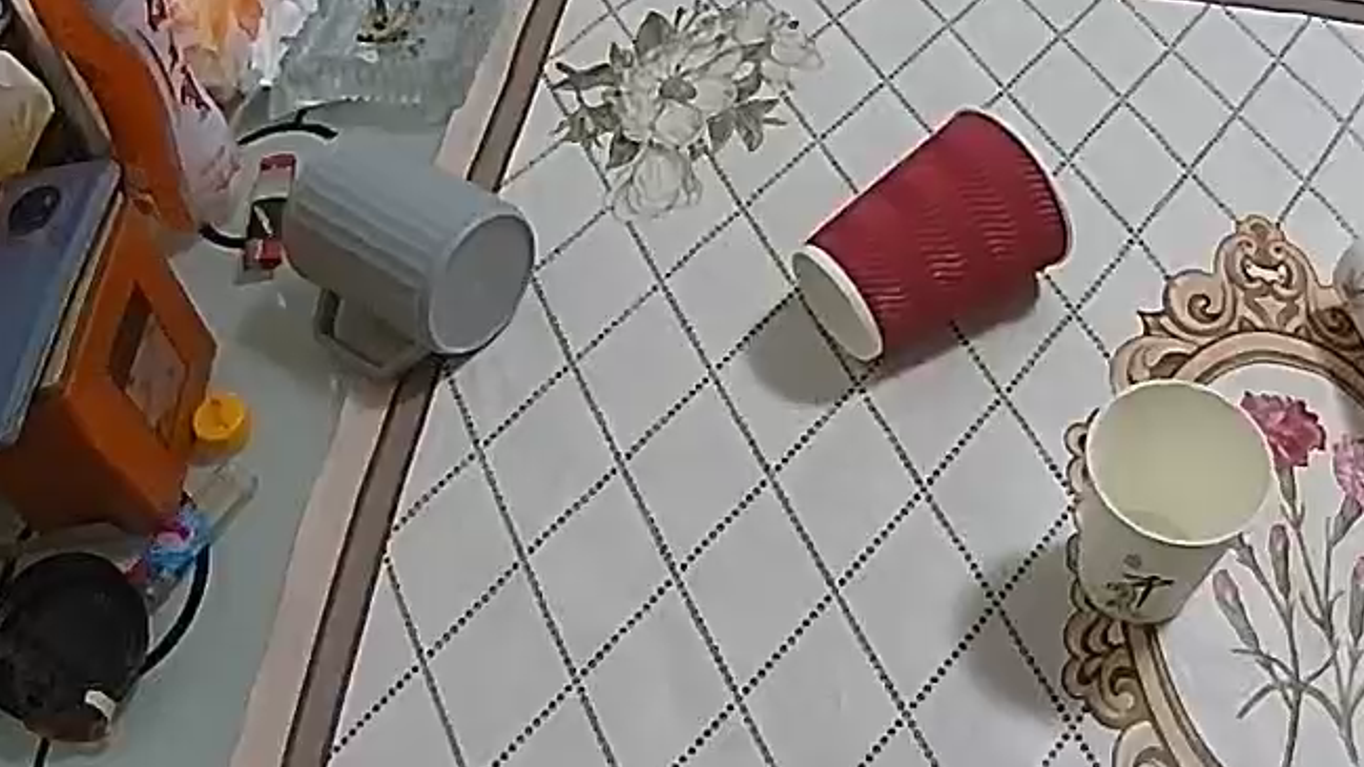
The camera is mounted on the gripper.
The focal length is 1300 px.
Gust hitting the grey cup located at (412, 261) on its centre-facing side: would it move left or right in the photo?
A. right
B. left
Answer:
B
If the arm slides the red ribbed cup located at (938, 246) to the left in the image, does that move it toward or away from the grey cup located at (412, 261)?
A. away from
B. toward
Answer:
B
